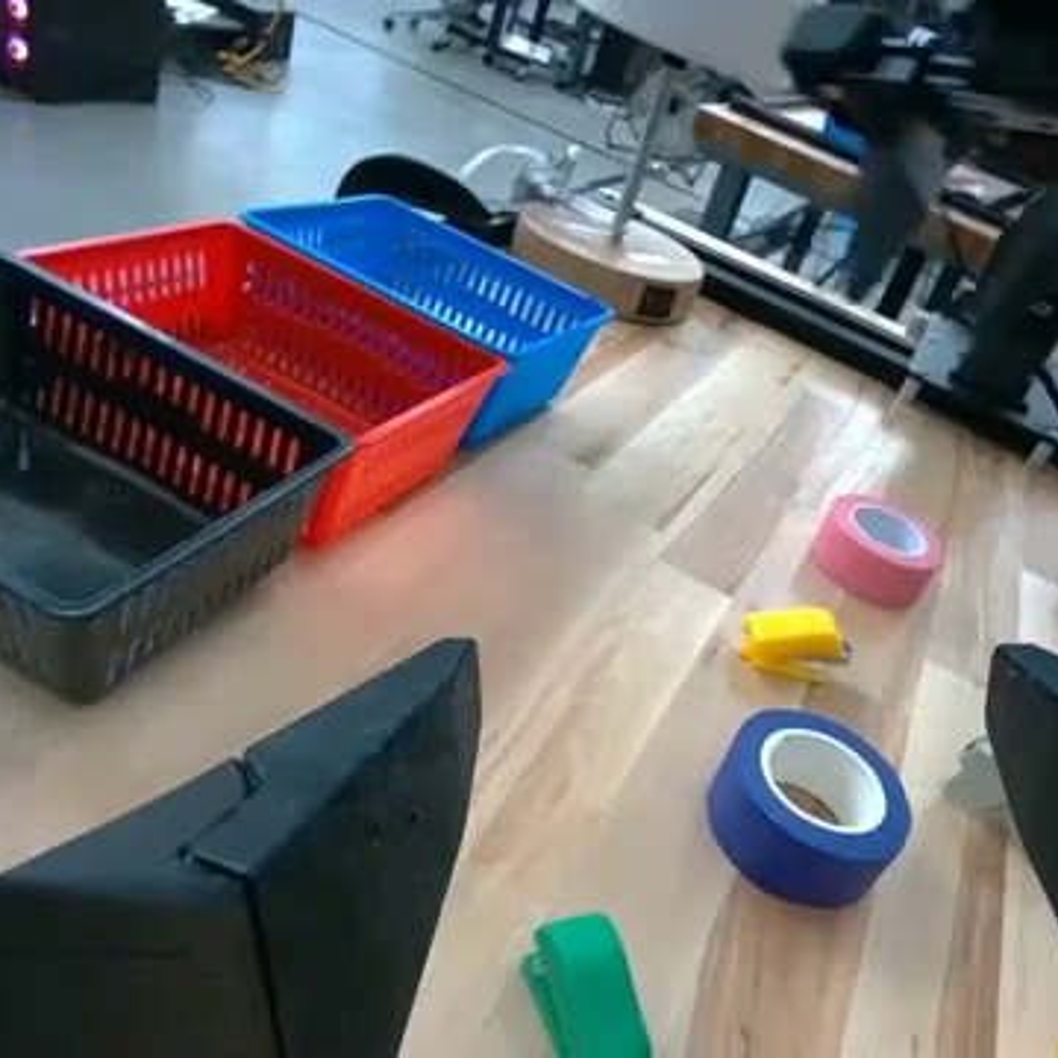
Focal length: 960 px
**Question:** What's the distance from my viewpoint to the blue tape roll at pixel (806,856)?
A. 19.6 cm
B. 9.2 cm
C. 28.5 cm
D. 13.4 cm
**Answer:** C

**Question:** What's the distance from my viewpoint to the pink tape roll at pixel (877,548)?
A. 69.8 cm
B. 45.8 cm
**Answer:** B

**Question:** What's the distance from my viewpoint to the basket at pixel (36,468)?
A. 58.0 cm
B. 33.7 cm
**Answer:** B

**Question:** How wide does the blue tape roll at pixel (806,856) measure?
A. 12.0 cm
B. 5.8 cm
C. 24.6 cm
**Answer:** B

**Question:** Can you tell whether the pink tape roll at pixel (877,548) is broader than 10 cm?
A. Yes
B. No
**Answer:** B

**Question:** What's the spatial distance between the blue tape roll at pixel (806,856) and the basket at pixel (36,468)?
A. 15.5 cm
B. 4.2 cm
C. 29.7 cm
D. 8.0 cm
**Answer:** C

